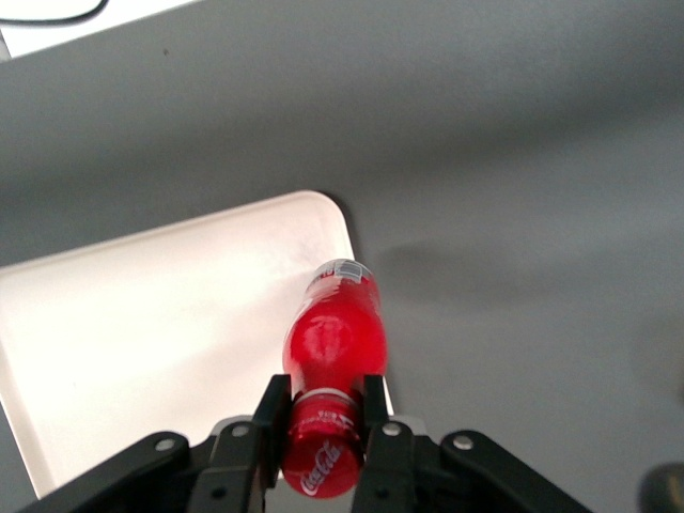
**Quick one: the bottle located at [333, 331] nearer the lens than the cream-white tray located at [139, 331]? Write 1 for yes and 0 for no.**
1

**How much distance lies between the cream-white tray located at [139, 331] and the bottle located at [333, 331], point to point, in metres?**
0.30 m

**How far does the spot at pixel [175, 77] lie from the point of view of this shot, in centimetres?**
36 cm

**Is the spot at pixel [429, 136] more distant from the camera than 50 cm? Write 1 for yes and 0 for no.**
0

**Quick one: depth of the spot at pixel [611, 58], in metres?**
0.35 m

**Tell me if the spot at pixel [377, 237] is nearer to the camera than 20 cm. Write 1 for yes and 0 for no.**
0

